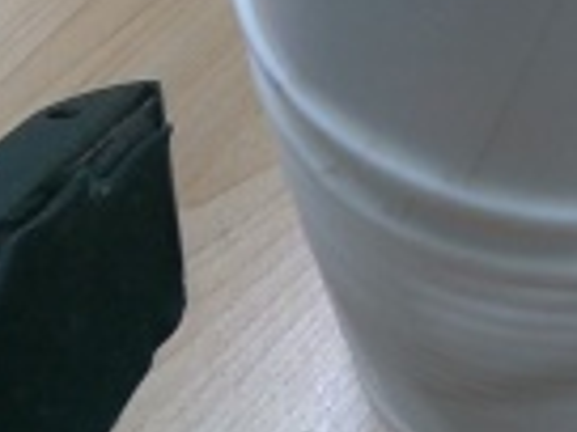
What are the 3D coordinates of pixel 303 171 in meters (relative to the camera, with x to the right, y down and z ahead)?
(0.002, -0.005, 0.101)

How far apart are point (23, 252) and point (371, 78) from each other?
0.031 metres

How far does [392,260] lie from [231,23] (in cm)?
14.5

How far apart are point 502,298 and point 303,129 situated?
0.027 m

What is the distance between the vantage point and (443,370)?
0.122 meters

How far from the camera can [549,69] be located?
0.068 meters

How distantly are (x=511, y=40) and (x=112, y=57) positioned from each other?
0.580 feet

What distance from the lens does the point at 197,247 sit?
0.672 ft

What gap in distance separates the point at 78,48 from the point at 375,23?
173 mm

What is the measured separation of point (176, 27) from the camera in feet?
0.766

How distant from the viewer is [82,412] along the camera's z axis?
0.292 feet

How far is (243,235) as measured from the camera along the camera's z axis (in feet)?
0.669

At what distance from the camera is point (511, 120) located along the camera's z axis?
0.243 ft

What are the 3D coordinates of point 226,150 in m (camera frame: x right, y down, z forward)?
(-0.013, -0.015, 0.215)

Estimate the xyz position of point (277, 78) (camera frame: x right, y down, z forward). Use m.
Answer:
(-0.001, -0.014, 0.092)

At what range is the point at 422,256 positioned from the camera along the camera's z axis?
93 millimetres

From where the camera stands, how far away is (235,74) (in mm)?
224
